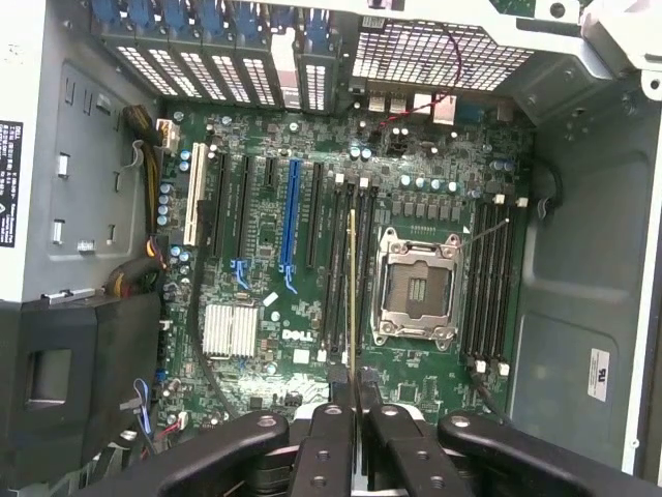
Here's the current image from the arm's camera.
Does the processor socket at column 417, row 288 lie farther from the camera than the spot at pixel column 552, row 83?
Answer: yes
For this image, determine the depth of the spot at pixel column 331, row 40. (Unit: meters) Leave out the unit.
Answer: 0.243
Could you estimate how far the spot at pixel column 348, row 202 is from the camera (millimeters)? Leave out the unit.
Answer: 354
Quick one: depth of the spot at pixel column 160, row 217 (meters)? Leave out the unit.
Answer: 0.347
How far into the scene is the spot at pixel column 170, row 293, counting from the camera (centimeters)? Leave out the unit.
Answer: 35.1
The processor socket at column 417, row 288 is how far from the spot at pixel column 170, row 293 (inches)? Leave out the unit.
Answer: 8.4
